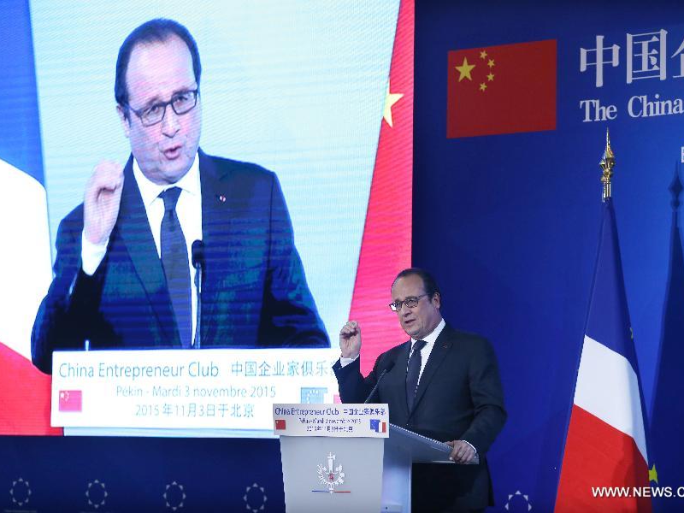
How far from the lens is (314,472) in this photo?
652 centimetres

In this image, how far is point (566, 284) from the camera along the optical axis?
10.7m

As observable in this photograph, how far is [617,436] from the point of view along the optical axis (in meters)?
9.35

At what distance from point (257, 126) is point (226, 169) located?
331 millimetres

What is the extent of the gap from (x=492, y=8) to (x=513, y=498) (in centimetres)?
271

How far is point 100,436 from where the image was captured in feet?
40.0

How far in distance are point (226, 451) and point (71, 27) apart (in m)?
2.77

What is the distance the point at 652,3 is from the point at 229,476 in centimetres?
359

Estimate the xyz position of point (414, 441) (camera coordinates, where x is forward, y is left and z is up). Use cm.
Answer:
(650, -23, -59)

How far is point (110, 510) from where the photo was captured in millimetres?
12115

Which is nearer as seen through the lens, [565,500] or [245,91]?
[565,500]

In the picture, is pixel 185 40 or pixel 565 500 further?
pixel 185 40

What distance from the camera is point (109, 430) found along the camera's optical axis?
460 inches

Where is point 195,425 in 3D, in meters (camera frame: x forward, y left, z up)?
(11.33, 0.81, -0.93)

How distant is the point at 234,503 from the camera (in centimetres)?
1166

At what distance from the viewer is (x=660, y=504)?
996 centimetres

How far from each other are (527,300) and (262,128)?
1.86 m

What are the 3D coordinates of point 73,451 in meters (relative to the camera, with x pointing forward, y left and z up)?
(12.43, 1.62, -1.18)

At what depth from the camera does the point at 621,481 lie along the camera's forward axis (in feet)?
30.9

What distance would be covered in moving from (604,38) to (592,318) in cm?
181
